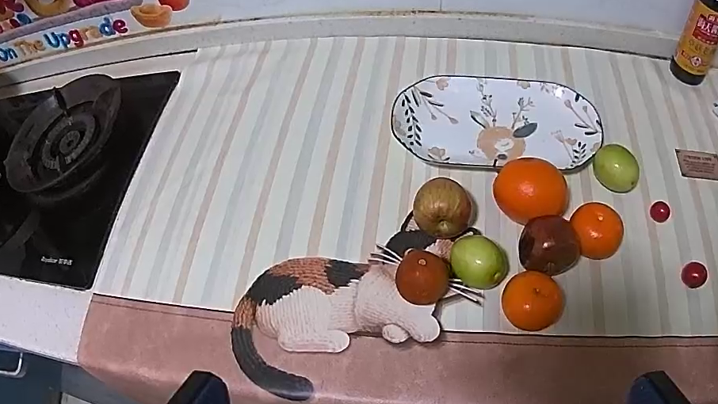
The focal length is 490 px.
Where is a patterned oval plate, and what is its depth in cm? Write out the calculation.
Location: (455, 121)
Endpoints: (391, 116), (602, 130)
Size in pixels = √((602 − 391)² + (130 − 116)²) = 211 px
Real size ≈ 28.0 cm
Distance from the camera = focal length × real size ÷ size in pixels = 490 × 28.0 ÷ 211 = 65.0 cm
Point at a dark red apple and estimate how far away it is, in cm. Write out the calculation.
Location: (548, 242)
Endpoints: (546, 215), (551, 275)
Size in pixels = √((551 − 546)² + (275 − 215)²) = 60 px
Real size ≈ 6.2 cm
Distance from the camera = focal length × real size ÷ size in pixels = 490 × 6.2 ÷ 60 = 50.6 cm
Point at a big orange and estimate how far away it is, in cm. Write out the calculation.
Location: (530, 189)
Endpoints: (495, 197), (565, 180)
Size in pixels = √((565 − 495)² + (197 − 180)²) = 72 px
Real size ≈ 8.1 cm
Distance from the camera = focal length × real size ÷ size in pixels = 490 × 8.1 ÷ 72 = 55.1 cm
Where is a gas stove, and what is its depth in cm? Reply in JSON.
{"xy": [28, 203], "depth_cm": 58.6}
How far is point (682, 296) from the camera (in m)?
0.510
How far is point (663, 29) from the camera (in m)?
0.681
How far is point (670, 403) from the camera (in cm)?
9.4
